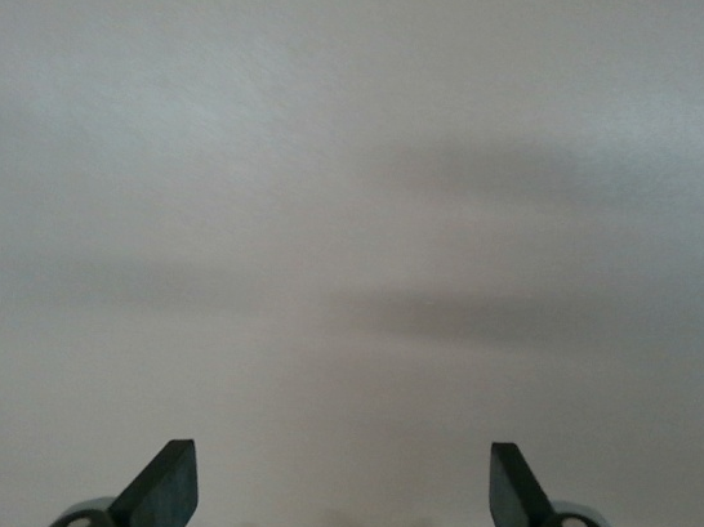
the spot at (x=40, y=36)-the spot at (x=482, y=505) closer to camera: spot at (x=40, y=36)
the spot at (x=235, y=0)-the spot at (x=350, y=396) closer to camera: spot at (x=235, y=0)
the spot at (x=134, y=246) range from camera (inches): 13.2
Distance (the spot at (x=40, y=36), the spot at (x=134, y=246)) (inches): 5.3
